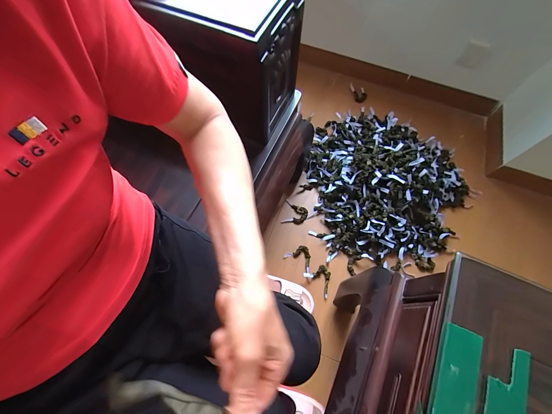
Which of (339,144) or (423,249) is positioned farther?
(339,144)

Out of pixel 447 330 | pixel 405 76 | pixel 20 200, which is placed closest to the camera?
pixel 20 200

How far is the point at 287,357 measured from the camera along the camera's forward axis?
23.6cm

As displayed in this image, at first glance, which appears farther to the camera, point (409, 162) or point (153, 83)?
point (409, 162)

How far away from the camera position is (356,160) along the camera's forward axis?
2.938ft

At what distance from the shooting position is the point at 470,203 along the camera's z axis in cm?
99.6

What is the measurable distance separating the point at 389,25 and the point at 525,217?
879 mm

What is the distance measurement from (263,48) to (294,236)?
0.656 meters

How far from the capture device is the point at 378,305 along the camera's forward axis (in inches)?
19.48

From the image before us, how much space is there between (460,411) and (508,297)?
14.5 cm

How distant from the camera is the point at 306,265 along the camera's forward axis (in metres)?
0.905

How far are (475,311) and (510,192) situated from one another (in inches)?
38.65

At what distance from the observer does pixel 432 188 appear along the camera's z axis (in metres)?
0.901

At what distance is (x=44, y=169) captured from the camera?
0.171 meters

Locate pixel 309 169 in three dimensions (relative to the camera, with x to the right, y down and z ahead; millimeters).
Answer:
(135, -150, 1033)

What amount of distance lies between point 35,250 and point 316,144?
3.243 ft

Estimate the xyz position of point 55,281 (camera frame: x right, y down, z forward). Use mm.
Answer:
(-214, 73, 248)

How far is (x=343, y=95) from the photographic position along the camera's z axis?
122.2 cm

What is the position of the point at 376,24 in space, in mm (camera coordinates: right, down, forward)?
(296, -538, 755)

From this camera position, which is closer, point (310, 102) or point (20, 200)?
point (20, 200)

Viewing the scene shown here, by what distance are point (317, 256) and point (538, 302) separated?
635 millimetres

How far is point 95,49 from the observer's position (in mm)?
181

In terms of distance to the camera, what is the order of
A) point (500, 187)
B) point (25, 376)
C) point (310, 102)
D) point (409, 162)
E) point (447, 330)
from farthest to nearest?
point (310, 102) → point (500, 187) → point (409, 162) → point (447, 330) → point (25, 376)
